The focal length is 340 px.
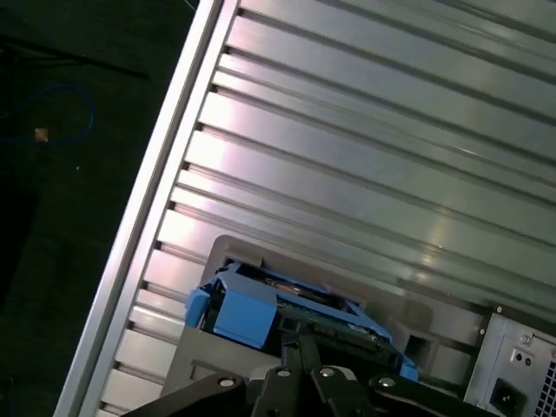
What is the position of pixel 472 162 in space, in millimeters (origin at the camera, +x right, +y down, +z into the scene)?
(189, -50, 333)

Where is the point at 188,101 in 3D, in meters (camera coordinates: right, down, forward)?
(-0.089, -0.110, 0.337)

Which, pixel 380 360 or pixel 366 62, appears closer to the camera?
pixel 380 360

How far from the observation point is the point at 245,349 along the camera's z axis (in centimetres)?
31.4

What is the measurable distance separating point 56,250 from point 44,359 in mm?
364

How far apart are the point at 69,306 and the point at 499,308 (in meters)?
1.235

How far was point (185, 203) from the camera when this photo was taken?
328mm

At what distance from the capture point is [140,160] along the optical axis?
1151mm

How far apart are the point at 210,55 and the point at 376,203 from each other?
0.214 meters

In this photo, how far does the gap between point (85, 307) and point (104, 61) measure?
0.833 metres

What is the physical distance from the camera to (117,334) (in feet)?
1.054

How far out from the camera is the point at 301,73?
333 millimetres

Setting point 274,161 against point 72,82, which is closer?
point 274,161

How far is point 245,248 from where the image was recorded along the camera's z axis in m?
0.321

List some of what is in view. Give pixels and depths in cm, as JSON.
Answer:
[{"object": "disk", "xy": [248, 307], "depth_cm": 16.7}, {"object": "table", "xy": [365, 130], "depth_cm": 33.2}]

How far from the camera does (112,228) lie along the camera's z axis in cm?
114.0

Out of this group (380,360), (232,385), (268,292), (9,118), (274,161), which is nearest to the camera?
(232,385)

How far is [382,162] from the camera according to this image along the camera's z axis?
331 millimetres
